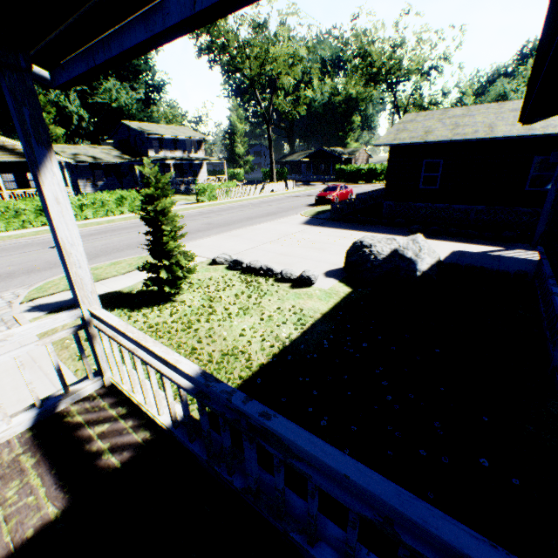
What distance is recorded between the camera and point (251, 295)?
8172mm

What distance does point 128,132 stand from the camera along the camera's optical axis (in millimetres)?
42188

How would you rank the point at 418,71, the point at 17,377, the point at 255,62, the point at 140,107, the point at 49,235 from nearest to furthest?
the point at 17,377
the point at 49,235
the point at 255,62
the point at 140,107
the point at 418,71

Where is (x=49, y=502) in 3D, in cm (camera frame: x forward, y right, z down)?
(230, -190, 185)

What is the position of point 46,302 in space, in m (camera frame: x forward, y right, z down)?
(7.91, -6.59, 0.68)

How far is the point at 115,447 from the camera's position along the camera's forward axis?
2740 millimetres

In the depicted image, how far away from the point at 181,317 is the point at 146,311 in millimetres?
1213

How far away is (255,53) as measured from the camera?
106ft

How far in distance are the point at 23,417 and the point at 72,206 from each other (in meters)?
22.1

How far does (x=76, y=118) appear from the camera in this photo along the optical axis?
1837 inches

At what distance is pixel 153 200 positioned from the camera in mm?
7332

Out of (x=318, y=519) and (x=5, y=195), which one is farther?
(x=5, y=195)

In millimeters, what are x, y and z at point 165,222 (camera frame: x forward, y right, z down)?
(7426, -3028, -1497)

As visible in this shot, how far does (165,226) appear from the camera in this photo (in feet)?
24.5

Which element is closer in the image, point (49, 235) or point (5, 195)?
point (49, 235)

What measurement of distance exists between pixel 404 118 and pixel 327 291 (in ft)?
59.4

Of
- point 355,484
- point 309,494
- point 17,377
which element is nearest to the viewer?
point 355,484

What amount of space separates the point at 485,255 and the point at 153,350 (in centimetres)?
1273

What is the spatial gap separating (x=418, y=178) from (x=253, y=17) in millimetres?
26110

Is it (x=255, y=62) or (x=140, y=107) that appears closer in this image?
(x=255, y=62)

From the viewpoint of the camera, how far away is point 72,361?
221 inches

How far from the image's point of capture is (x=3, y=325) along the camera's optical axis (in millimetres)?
6930

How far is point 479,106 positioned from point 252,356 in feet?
72.2
